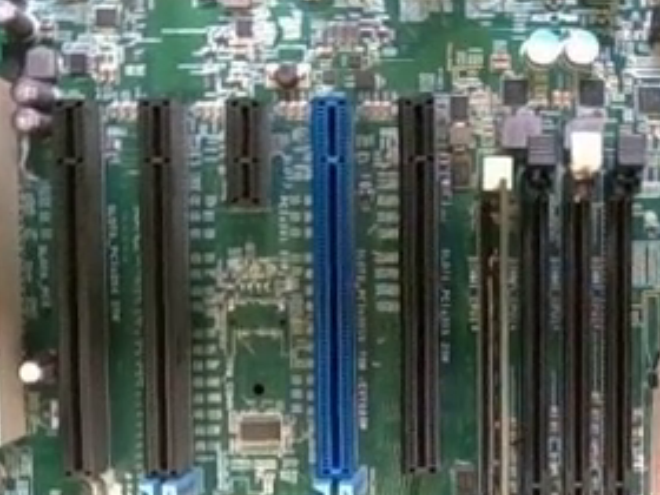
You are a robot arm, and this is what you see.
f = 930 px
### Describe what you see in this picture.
A close view of a green circuit board with a row of long vertical expansion slots, mostly black with one blue, memory slots on the right, and many small electronic components.

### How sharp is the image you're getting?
It's rather blurry and low in detail, so the small printed labels are hard to read.

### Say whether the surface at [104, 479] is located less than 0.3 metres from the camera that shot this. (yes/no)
yes

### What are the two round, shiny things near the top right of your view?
They look like two capacitors with pale, round tops.

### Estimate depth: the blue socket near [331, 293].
0.220 metres

